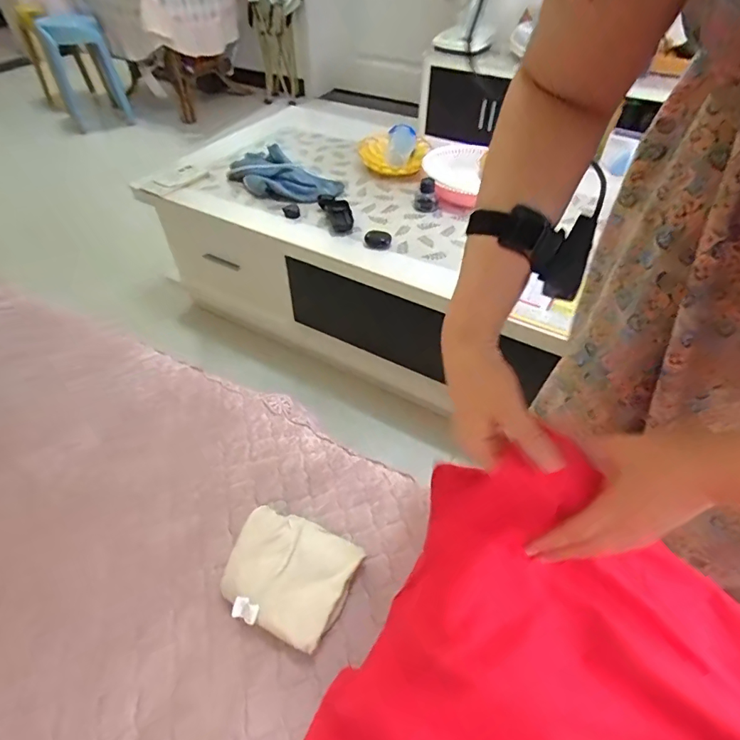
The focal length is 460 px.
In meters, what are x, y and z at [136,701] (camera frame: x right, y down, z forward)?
(-0.238, 0.338, 0.470)

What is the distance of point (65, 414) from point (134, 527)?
261 millimetres

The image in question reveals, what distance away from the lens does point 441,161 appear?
3.915 feet

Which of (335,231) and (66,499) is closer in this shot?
(66,499)

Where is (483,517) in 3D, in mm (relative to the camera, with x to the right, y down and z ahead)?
(104, 135, 423)

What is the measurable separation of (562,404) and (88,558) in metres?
0.644

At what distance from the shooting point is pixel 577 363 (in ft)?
1.966

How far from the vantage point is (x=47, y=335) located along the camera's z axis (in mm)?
873

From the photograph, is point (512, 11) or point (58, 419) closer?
point (58, 419)

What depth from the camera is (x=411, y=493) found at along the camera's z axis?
0.639 metres

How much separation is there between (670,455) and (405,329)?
775 mm

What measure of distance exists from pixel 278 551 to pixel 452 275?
65.8 cm

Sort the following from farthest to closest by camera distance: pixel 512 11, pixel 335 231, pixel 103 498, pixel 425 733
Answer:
pixel 512 11, pixel 335 231, pixel 103 498, pixel 425 733

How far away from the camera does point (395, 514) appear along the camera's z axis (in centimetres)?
60.5

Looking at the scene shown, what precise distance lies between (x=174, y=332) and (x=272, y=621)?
1208 mm

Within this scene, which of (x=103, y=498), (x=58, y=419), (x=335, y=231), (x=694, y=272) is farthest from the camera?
(x=335, y=231)

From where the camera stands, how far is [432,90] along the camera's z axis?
6.599 ft

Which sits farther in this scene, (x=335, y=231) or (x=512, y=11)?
(x=512, y=11)

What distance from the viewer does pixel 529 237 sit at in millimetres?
383

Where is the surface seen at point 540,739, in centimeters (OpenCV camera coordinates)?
(14.7, 31.9, 39.8)

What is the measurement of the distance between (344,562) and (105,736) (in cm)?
27.7

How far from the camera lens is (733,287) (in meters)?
0.449

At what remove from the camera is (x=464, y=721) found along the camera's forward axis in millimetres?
392
